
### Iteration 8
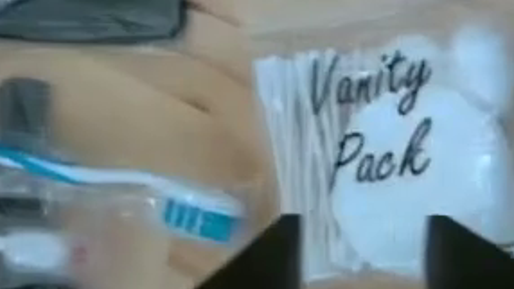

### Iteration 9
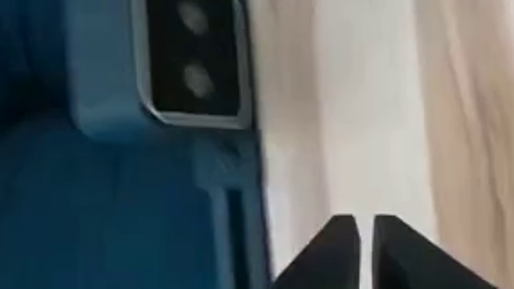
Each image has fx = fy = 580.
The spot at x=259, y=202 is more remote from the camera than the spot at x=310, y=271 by 11.1 cm.
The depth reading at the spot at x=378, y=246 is 9.2 cm.
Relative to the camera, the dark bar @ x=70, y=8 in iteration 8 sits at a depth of 26.2 cm.
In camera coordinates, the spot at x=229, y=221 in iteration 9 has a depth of 19.5 cm.
